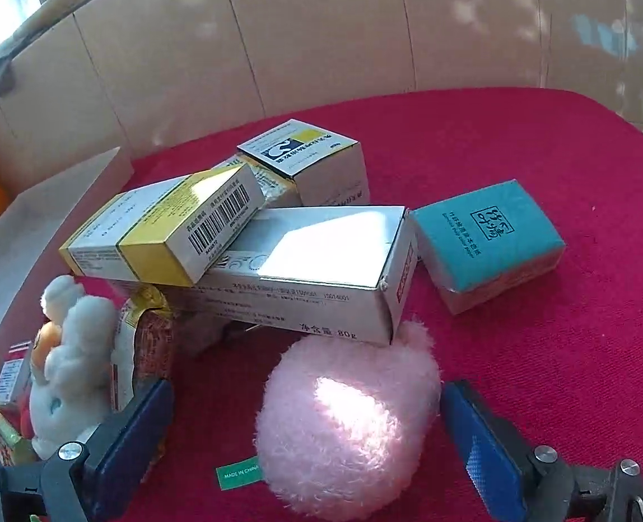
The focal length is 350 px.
What's the range from the camera to pixel column 93, row 92? -> Roughly 372 mm.
depth of pixel column 453, row 173 -> Roughly 305 mm.
What's the depth of pixel column 320, row 77 in this frame? -> Roughly 395 mm.
Is it pixel column 49, row 89 or pixel column 447, row 443 that's closer to the camera? -> Pixel column 447, row 443.
